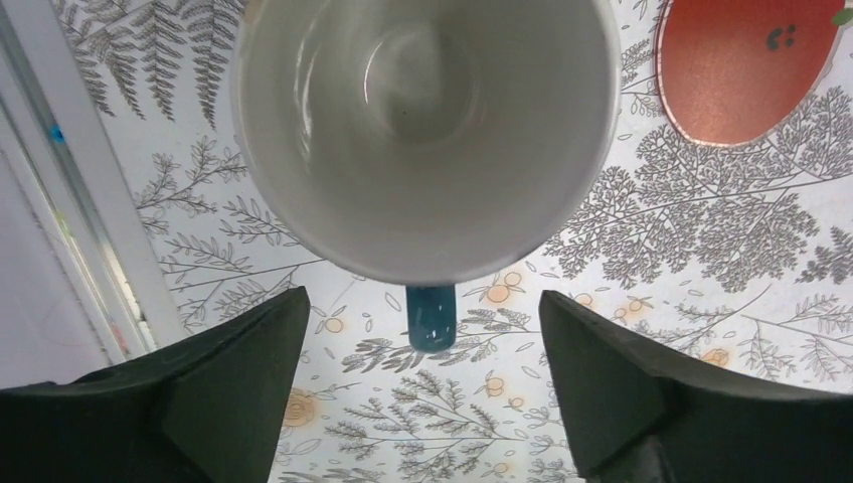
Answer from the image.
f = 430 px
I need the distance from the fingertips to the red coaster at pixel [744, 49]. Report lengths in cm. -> 17.9 cm, roughly.
